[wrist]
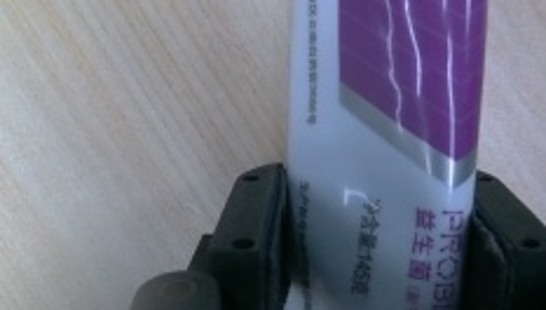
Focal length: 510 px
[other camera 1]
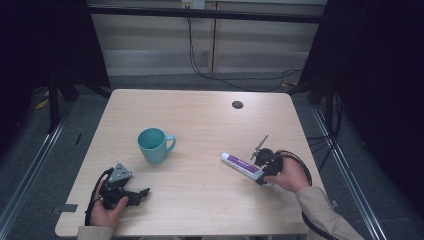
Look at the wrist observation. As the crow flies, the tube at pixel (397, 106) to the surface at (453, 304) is 1.3 inches.
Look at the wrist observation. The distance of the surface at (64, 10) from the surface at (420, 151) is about 3.2 inches.
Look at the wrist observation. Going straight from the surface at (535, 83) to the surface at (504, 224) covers 1.7 inches.
